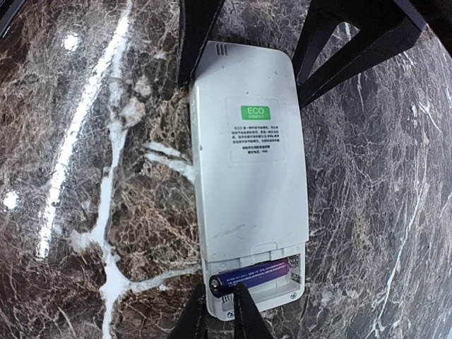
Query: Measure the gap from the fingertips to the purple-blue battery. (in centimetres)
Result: approx. 1.8cm
